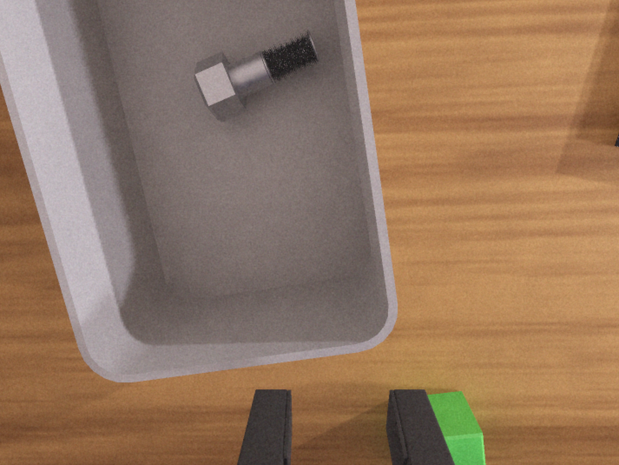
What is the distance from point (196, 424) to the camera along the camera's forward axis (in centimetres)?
26.6

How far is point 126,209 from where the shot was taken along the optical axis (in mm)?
214

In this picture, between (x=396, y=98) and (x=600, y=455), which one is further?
(x=600, y=455)

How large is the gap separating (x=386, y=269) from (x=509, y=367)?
139mm

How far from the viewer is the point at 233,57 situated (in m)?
0.219

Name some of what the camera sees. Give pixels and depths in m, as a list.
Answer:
- bolt (248, 75): 0.201 m
- cube (459, 428): 0.220 m
- bin (197, 193): 0.234 m

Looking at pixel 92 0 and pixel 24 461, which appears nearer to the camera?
pixel 92 0

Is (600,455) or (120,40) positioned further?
(600,455)

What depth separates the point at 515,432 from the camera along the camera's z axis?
0.255 meters

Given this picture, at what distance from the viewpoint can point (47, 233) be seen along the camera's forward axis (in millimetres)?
159

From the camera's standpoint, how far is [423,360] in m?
0.249

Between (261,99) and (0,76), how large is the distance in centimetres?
10.8

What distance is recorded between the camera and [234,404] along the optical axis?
262mm

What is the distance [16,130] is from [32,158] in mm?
10

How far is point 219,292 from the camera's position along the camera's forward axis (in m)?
0.245

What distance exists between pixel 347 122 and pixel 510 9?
91 millimetres

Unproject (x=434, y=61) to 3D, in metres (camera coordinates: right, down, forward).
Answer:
(0.060, -0.082, 0.217)

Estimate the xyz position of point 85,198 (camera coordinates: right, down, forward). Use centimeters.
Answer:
(-9.0, -1.4, 18.2)
